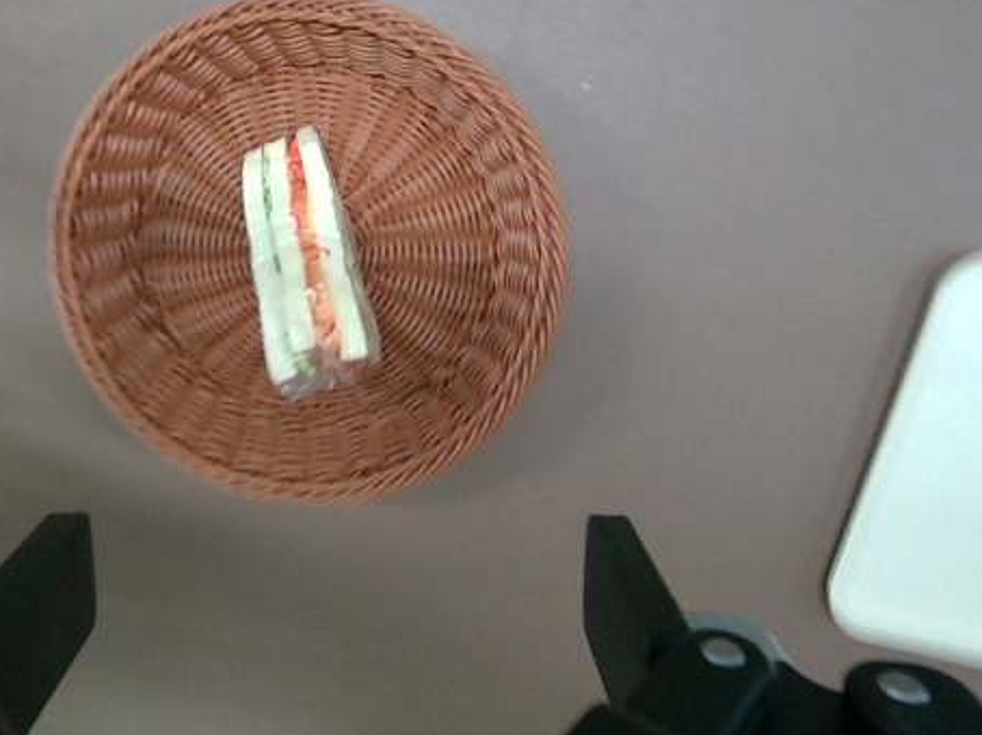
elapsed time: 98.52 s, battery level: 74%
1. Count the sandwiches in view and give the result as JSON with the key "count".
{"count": 1}
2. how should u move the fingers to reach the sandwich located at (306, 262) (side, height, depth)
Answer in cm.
left 3.9 centimetres, up 0.5 centimetres, forward 27.4 centimetres
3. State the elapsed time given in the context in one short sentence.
The elapsed time is 98.52 s.
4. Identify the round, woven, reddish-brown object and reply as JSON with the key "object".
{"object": "wicker basket"}
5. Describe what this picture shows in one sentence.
A wrapped sandwich lies in a round brown wicker basket on a grey-brown surface, with a white rounded-corner object at the right and black gripper fingers along the bottom.
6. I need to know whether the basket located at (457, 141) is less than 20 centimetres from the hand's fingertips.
no
